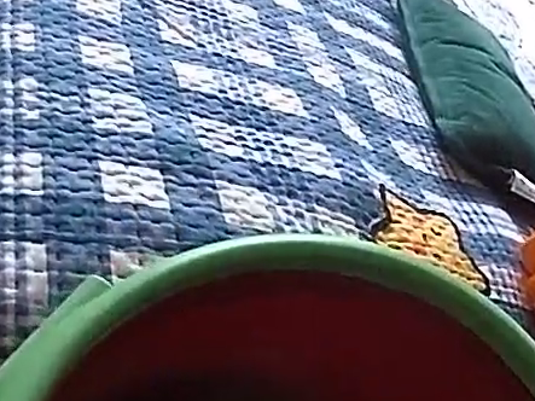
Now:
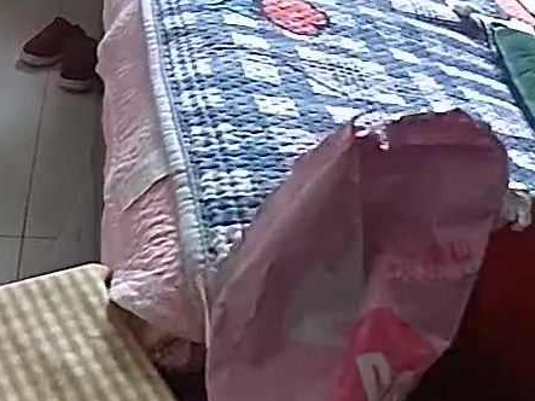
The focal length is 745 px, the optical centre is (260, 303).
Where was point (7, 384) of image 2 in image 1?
out of view
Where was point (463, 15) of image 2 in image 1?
out of view
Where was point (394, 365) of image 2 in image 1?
moved
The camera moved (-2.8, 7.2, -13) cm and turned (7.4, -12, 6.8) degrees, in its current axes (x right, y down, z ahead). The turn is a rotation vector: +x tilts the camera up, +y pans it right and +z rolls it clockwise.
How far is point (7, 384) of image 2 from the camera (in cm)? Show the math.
Same point in image 1: out of view, so can't triangulate
Depth by eye ≈ 39.5 cm
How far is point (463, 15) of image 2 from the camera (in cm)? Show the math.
Same point in image 1: out of view, so can't triangulate
Depth by eye ≈ 92.0 cm
